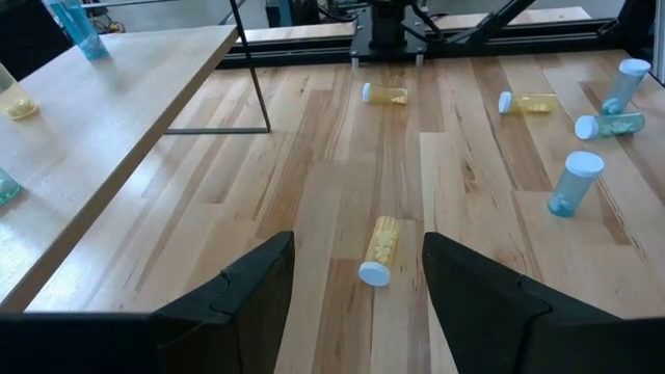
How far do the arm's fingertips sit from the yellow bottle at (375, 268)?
Close to 17.4 centimeters.

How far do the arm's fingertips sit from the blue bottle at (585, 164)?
Close to 26.3 centimeters.

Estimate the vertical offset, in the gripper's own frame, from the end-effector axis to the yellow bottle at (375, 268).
Move the gripper 9.9 centimeters down.

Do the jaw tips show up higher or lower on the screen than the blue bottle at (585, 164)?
The jaw tips are lower in the photo.

